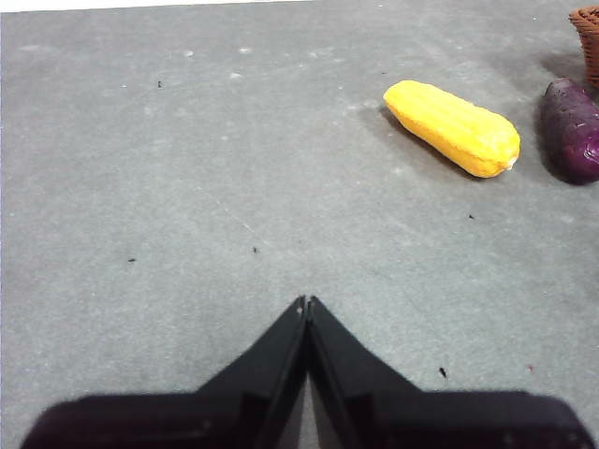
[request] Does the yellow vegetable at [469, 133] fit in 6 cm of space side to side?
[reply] yes
